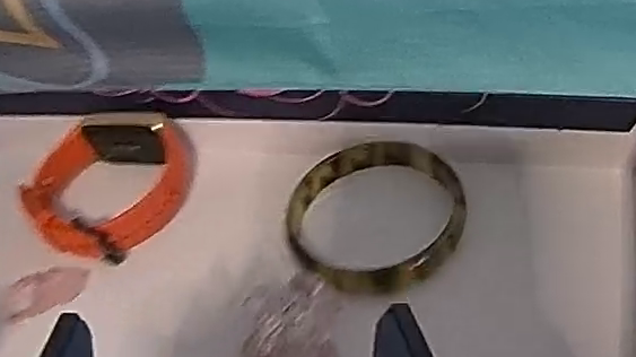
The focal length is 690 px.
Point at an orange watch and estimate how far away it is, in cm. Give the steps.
Position in the image: (103, 137)
Edge pixels: (50, 246), (171, 124)
Size in the image = √((171 - 50)² + (246 - 124)²) = 172 px
Actual size ≈ 6.7 cm
Depth = focal length · actual size / size in the image = 690 · 6.7 / 172 = 26.9 cm
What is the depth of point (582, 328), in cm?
17.8
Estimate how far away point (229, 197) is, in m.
0.262
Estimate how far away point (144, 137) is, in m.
0.277
